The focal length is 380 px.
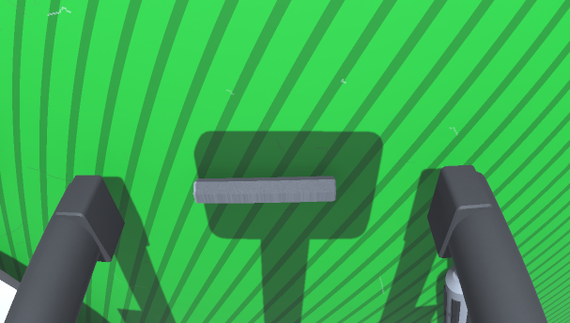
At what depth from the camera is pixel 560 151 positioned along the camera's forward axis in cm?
10.1

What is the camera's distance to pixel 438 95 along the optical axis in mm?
89

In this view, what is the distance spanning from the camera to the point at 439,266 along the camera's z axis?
14.2 cm

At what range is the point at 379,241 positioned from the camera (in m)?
0.13

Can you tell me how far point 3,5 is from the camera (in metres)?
0.07

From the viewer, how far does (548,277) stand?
159mm

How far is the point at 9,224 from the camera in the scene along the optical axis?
0.13 metres

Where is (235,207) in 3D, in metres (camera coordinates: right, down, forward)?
(-0.015, 0.014, 0.117)

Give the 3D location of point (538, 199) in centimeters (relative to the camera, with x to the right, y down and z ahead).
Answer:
(9.1, 1.4, 11.7)

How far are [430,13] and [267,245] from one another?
9.0 cm

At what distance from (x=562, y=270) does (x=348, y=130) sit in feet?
0.50

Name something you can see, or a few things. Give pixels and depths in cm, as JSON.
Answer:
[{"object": "screwdriver", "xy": [455, 311], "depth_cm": 14.2}]

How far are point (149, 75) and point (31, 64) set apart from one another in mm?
34

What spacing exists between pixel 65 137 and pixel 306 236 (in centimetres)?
8.2

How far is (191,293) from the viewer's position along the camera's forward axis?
15.5 cm
